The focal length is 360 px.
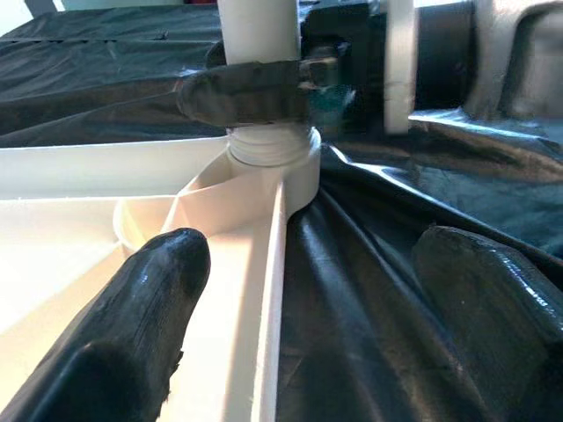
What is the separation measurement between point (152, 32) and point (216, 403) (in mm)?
445

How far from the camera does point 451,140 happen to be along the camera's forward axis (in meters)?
0.226

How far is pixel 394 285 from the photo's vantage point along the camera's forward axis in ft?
0.530

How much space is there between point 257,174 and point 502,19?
117 mm

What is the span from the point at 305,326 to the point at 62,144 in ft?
0.751

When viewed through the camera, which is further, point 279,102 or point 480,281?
point 279,102

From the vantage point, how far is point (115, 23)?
1.615 feet

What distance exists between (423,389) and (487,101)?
4.37 inches

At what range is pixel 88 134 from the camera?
0.271m

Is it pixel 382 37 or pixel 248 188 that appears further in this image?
pixel 248 188

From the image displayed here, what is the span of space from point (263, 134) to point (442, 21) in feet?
0.285

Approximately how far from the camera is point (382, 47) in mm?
128

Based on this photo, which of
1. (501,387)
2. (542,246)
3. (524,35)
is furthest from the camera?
(542,246)

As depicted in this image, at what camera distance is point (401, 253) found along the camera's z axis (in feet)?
0.572

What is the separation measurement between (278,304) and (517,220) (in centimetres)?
13.1

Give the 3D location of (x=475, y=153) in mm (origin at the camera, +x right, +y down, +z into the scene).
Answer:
(118, -37, 219)

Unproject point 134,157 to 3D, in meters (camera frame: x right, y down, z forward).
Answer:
(-0.087, -0.032, 0.206)

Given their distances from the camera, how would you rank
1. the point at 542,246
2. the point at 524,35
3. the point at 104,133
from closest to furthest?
1. the point at 524,35
2. the point at 542,246
3. the point at 104,133

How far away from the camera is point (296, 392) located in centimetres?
13.5

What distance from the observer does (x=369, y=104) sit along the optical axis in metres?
0.143

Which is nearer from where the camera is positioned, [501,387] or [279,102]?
[501,387]

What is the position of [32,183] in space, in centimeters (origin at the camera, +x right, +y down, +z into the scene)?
(-15.4, -1.8, 21.7)

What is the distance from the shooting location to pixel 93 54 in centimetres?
40.4
